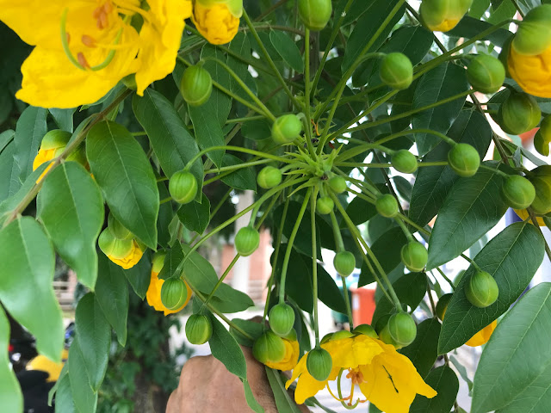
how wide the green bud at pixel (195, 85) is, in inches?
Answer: 0.4 inches
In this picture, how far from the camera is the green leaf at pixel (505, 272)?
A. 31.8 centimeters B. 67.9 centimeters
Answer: A.
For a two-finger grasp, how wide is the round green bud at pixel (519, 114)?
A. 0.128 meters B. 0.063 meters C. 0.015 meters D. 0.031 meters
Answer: C.
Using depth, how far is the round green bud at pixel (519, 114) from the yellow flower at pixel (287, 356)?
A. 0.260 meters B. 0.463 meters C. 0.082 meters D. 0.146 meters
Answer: D.
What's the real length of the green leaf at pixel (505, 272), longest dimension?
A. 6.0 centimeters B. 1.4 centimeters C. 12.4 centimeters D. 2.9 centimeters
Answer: A.
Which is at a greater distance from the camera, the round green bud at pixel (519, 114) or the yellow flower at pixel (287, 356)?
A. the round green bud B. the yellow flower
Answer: B.
